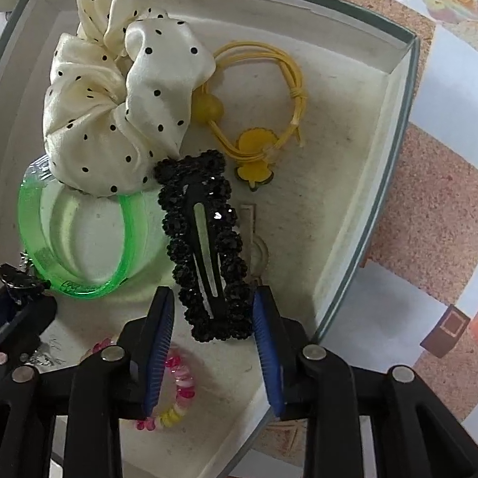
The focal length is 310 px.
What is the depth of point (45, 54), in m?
0.15
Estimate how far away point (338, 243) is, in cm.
11.8
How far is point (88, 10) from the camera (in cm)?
9.3
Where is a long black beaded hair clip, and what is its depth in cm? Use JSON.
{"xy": [190, 182], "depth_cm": 11.1}
